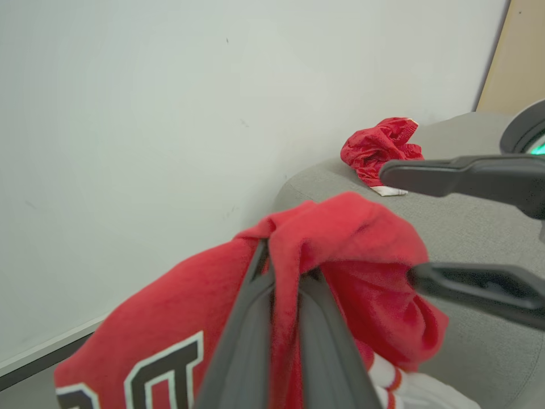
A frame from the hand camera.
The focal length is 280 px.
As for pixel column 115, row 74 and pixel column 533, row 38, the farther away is pixel column 533, row 38.
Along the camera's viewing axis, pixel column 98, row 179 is 0.52 metres out.
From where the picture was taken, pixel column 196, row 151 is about 0.62 metres away.
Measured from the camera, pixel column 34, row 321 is 0.54 metres away.
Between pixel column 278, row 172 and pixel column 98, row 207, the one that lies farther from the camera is pixel column 278, row 172.
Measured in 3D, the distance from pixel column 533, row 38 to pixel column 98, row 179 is 1.68 metres.
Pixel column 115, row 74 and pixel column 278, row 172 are 0.45 metres apart.
